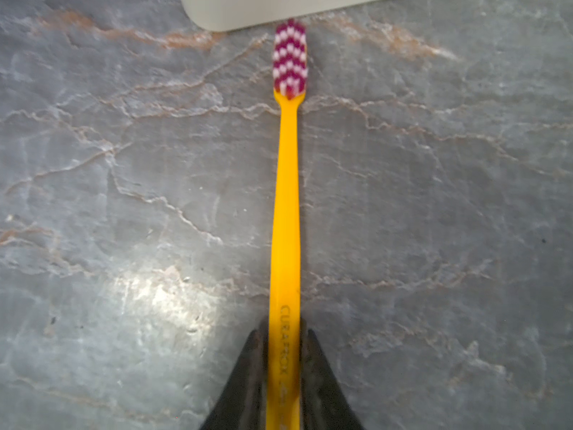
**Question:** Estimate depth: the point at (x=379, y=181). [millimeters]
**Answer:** 100 millimeters.

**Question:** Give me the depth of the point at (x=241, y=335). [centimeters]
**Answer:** 10 centimeters.

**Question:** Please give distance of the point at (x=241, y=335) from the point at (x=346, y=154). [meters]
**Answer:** 0.08 meters.

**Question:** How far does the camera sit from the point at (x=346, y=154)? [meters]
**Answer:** 0.10 meters.

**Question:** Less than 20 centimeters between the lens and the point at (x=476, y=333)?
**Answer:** Yes.

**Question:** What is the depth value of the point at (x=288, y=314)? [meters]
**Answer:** 0.10 meters.

